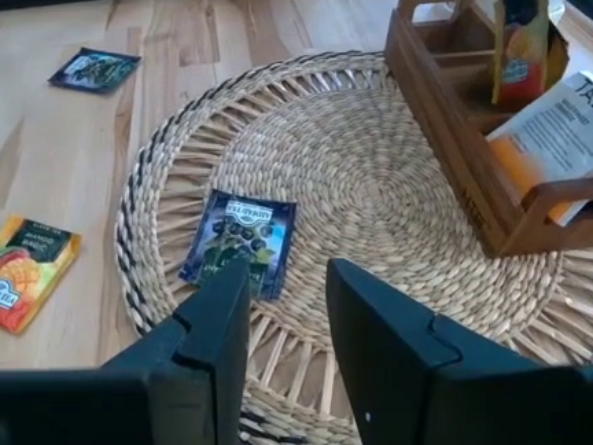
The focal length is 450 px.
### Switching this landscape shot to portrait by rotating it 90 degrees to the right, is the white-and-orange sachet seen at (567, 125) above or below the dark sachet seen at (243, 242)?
below

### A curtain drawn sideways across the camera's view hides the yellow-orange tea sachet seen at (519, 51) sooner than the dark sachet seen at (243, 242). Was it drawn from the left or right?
right

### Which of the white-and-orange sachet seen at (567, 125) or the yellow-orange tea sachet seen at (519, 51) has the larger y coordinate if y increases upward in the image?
the yellow-orange tea sachet

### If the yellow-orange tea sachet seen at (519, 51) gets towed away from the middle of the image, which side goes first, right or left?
right

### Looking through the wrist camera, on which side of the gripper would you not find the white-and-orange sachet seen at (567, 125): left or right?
left

